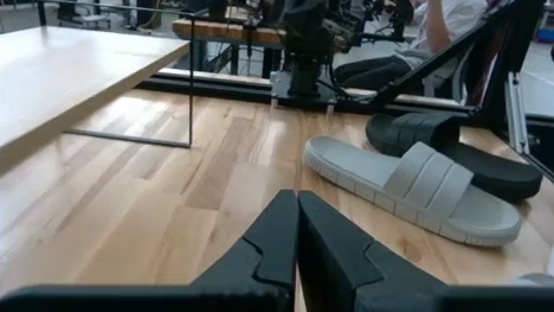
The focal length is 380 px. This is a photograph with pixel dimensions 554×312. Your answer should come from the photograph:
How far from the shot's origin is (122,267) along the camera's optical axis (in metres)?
0.328

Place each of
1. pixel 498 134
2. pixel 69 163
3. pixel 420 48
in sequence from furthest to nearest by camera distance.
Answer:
1. pixel 420 48
2. pixel 498 134
3. pixel 69 163

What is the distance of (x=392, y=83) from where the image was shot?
0.735m

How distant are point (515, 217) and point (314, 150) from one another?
0.236 metres

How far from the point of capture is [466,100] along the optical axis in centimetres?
81.5

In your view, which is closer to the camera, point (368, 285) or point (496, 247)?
point (368, 285)

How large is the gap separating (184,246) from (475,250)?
0.291 meters

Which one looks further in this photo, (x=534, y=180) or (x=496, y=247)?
(x=534, y=180)

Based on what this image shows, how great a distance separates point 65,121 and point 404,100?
0.683 metres

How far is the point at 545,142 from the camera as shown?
75.4cm

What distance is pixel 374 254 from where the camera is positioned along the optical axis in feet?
0.226

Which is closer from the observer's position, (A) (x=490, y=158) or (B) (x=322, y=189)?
(B) (x=322, y=189)

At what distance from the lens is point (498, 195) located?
19.47 inches

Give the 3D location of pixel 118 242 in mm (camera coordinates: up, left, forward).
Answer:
(-80, 147, 354)

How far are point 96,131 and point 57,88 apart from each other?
1.037ft

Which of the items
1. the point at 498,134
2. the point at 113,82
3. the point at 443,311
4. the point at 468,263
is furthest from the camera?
the point at 498,134

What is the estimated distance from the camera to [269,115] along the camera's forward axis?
2.292 feet

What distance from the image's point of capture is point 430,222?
0.412 metres

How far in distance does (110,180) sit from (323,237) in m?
0.423

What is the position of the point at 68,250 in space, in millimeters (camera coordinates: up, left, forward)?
(-84, 186, 337)

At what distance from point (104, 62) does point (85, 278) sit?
19.3cm

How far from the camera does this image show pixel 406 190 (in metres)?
0.421

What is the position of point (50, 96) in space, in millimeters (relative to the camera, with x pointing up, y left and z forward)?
(40, 155, 256)
